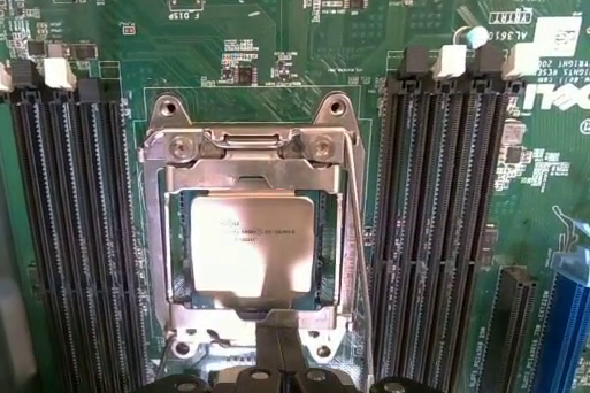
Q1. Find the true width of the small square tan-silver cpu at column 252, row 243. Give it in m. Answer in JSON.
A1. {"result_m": 0.042}

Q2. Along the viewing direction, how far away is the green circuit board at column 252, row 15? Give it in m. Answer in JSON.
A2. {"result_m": 0.141}

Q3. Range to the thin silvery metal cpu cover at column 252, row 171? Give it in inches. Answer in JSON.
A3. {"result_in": 5.9}

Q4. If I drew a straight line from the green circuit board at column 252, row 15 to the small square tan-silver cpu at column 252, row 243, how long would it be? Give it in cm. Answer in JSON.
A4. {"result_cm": 7.4}

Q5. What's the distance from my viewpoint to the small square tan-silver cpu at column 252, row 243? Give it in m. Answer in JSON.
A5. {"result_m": 0.157}

